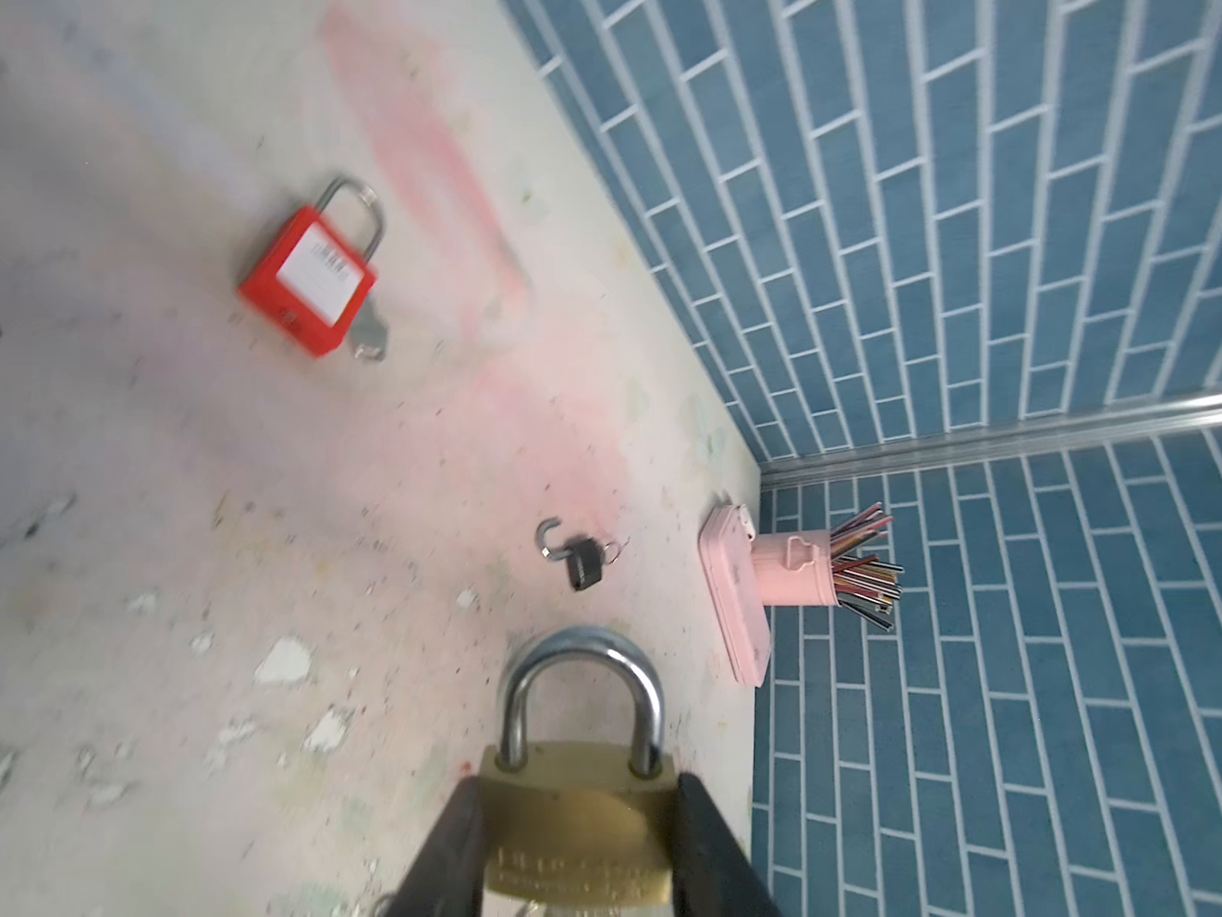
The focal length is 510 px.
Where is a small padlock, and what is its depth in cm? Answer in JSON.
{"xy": [311, 281], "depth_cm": 21.8}
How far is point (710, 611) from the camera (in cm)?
59.8
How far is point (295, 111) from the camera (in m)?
0.245
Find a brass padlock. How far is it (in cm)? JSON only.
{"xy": [575, 800], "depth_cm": 8.7}
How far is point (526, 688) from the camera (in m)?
0.090
